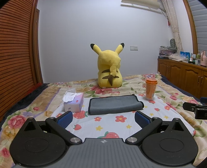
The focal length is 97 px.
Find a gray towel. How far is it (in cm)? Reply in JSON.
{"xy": [115, 104], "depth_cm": 55.3}
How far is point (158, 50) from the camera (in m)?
1.78
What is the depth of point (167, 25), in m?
1.56
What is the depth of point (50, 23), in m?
1.40
